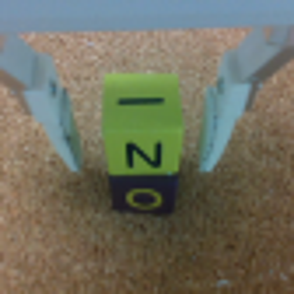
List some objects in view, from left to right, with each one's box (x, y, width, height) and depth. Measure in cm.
green letter block: [102, 74, 80, 101], 15.4 cm
dark purple block: [108, 175, 70, 39], 19.1 cm

